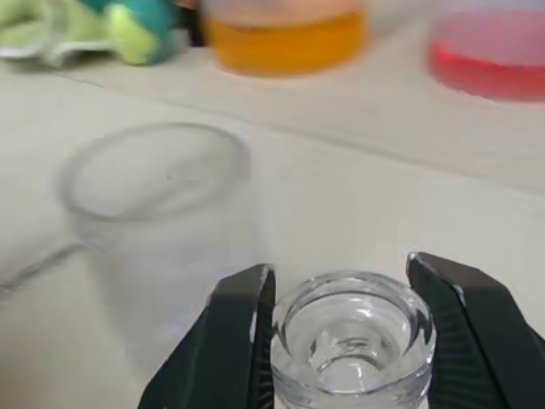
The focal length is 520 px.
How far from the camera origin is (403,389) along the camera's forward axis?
75mm

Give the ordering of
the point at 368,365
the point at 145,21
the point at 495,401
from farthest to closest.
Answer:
the point at 145,21 → the point at 368,365 → the point at 495,401

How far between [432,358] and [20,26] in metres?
0.611

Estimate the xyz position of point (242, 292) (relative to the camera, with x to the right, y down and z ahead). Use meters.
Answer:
(-0.005, 0.014, 0.079)

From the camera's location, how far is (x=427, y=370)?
76mm

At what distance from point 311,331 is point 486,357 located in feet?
0.109

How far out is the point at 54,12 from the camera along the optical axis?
54.7 cm

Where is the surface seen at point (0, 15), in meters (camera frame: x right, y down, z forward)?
(-0.292, -0.203, 0.575)

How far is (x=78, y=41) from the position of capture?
21.42 inches

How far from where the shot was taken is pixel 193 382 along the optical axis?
0.203 ft

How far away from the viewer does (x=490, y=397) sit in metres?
0.059

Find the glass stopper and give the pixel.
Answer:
[353, 354]

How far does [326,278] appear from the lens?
9.3cm

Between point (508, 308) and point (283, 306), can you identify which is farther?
point (283, 306)

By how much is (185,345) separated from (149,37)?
505 mm

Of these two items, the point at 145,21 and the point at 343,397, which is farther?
the point at 145,21

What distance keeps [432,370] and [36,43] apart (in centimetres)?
56.6

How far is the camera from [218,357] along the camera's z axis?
0.212ft
